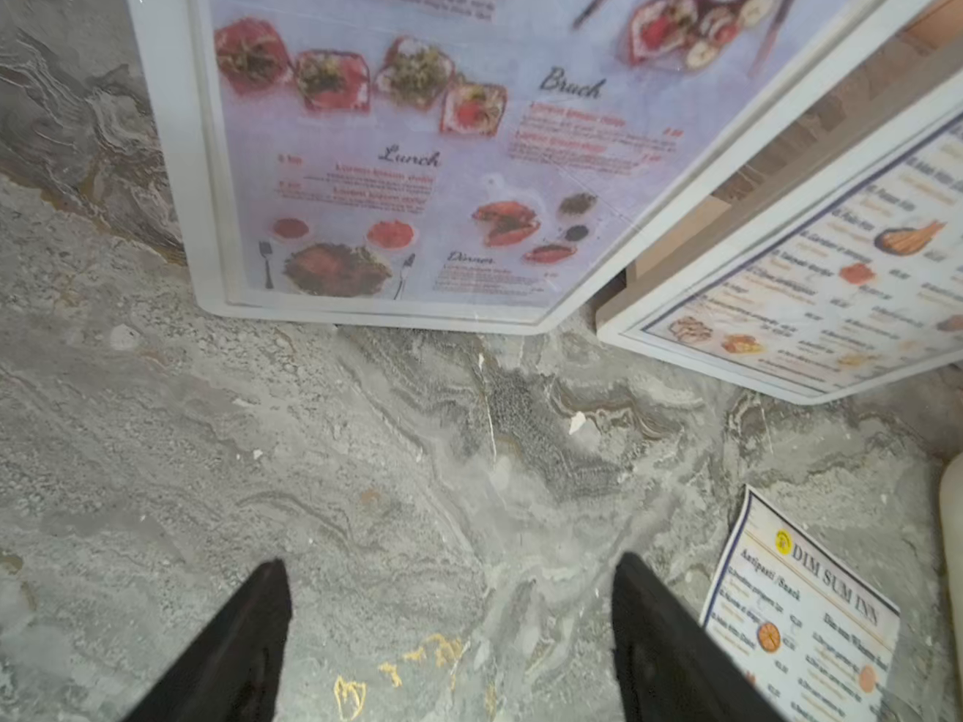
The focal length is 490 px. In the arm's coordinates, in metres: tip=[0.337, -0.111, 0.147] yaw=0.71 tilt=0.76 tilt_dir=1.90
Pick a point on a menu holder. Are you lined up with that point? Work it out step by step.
Menu holder: at (961, 225)
Where the gripper would land if it went straight down: (349, 489)
Offset right in the image ≈ 0.194 m
Offset up in the image ≈ 0.091 m
Image right, in the arm's axes = (cos(yaw), sin(yaw)) = (cos(0.71), sin(0.71)) = (0.758, 0.652)
Image up, in the arm's axes = (-sin(yaw), cos(yaw)) = (-0.652, 0.758)
Move = offset right × image right + offset up × image up = 0.194 × (0.758, 0.652) + 0.091 × (-0.652, 0.758) = (0.088, 0.195) m
Target = tip + move = (0.337, -0.111) + (0.088, 0.195) = (0.425, 0.084) m
Distance to move = √(0.088² + 0.195²) = 0.214 m
Lined up (within 0.02 m)? 0.214 ≥ 0.02, so no
